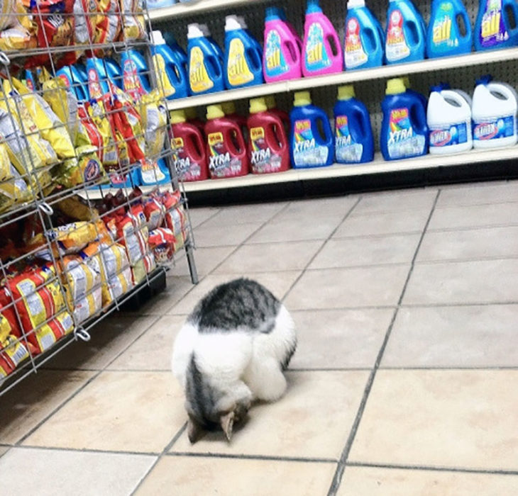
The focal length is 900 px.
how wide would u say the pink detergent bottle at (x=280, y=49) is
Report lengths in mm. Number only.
124

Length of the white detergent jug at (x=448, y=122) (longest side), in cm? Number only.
20.3

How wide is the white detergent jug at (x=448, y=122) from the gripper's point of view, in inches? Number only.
5.3

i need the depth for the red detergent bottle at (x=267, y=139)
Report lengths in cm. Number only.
304.5

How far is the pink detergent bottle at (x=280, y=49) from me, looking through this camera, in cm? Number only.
293.1

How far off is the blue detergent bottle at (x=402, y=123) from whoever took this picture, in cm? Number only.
288.8

